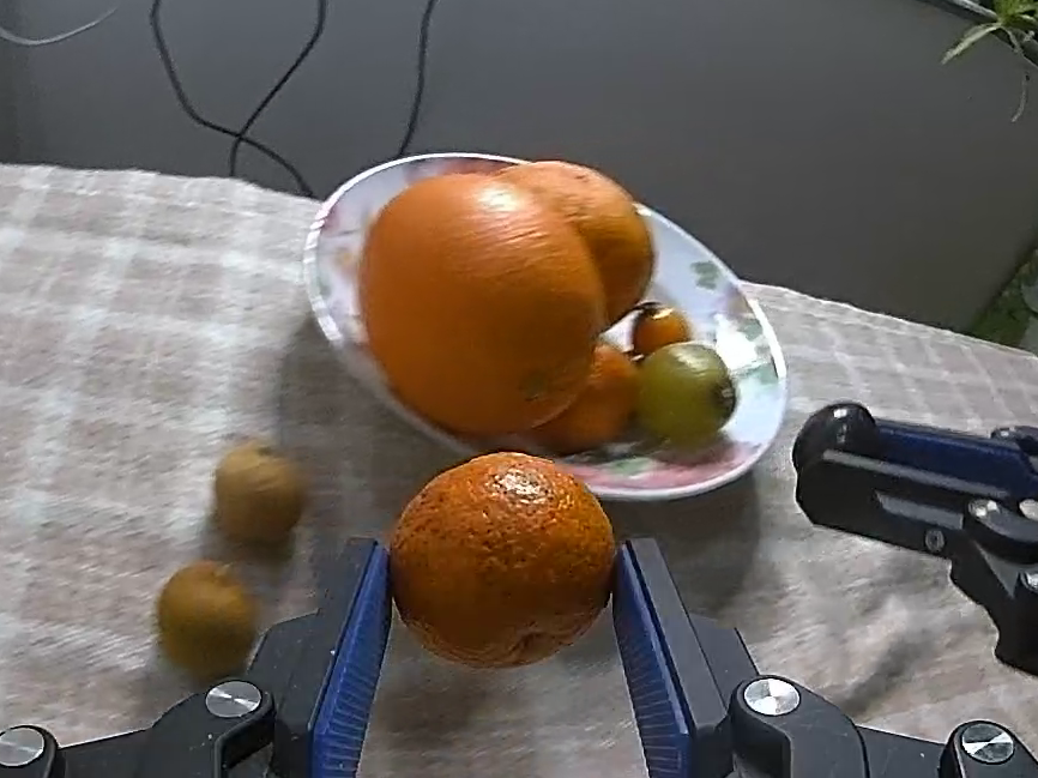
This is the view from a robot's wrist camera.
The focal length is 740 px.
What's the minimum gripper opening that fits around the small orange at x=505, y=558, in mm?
Maybe 36 millimeters.
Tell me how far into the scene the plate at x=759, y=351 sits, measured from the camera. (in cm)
Roughly 27.1 centimeters.
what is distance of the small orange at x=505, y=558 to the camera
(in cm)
I'd estimate 10.9 centimeters.
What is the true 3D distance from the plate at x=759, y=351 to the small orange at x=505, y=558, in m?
The distance is about 0.193 meters.
